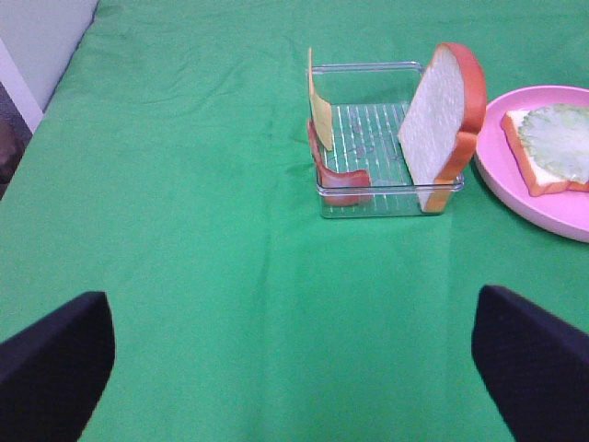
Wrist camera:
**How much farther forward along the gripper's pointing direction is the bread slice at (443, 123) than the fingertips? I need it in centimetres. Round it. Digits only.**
29

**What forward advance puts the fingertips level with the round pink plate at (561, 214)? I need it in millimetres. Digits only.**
302

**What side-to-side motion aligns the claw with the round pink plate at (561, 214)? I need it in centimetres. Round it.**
right 26

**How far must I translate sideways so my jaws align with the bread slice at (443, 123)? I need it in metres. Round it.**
right 0.14

